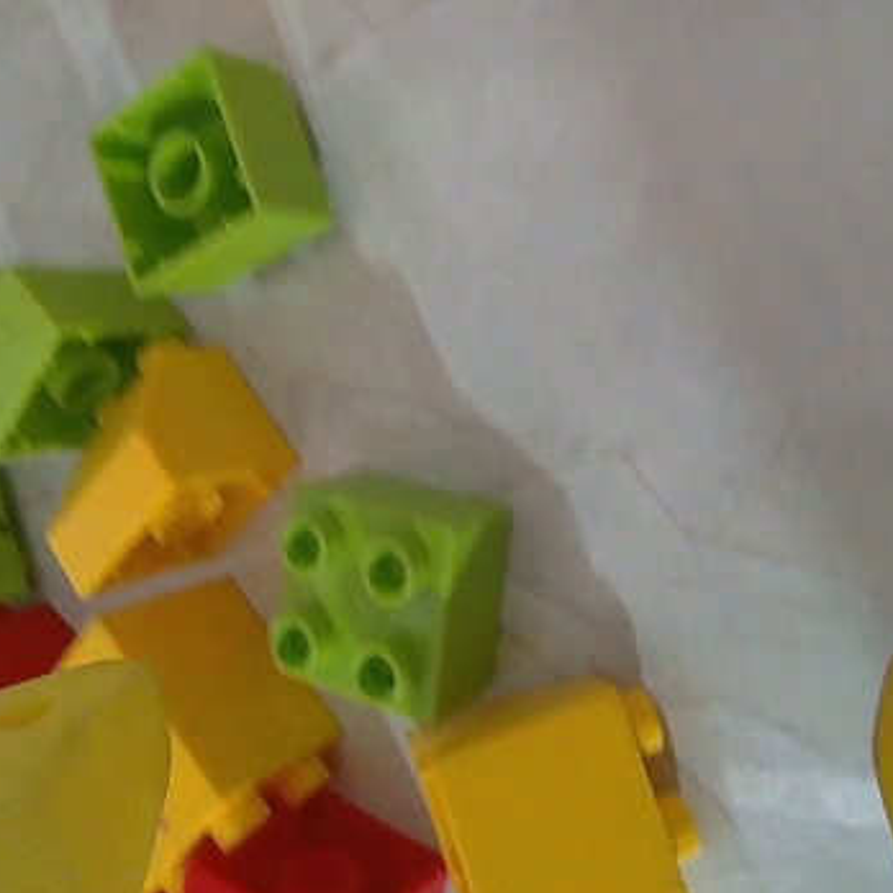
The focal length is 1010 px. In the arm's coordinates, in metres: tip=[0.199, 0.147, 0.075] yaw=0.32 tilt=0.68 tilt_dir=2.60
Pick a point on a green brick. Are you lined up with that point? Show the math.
Green brick: at (388, 591)
Where the gripper would land, going straight down: (719, 575)
Gap right in the picture ≈ -0.044 m
Gap up in the picture ≈ -0.002 m
Picture right, in the arm's axes = (cos(yaw), sin(yaw)) = (cos(0.32), sin(0.32)) = (0.949, 0.315)
Picture up, in the arm's axes = (-sin(yaw), cos(yaw)) = (-0.315, 0.949)
Move = gap right · picture right + gap up · picture up = -0.044 · (0.949, 0.315) + (-0.002) · (-0.315, 0.949) = (-0.041, -0.016) m
Goal = tip + move = (0.199, 0.147) + (-0.041, -0.016) = (0.158, 0.131) m
Length of the move = √((-0.041)² + (-0.016)²) = 0.044 m
Lined up (within 0.02 m)? 0.044 ≥ 0.02, so no
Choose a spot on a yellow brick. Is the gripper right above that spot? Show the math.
Yellow brick: at (555, 814)
Where the gripper would land, going straight down: (719, 575)
Gap right in the picture ≈ -0.018 m
Gap up in the picture ≈ -0.031 m
Picture right, in the arm's axes = (cos(yaw), sin(yaw)) = (cos(0.32), sin(0.32)) = (0.949, 0.315)
Picture up, in the arm's axes = (-sin(yaw), cos(yaw)) = (-0.315, 0.949)
Move = gap right · picture right + gap up · picture up = -0.018 · (0.949, 0.315) + (-0.031) · (-0.315, 0.949) = (-0.007, -0.035) m
Goal = tip + move = (0.199, 0.147) + (-0.007, -0.035) = (0.192, 0.112) m
Length of the move = √((-0.007)² + (-0.035)²) = 0.036 m
Lined up (within 0.02 m)? 0.036 ≥ 0.02, so no
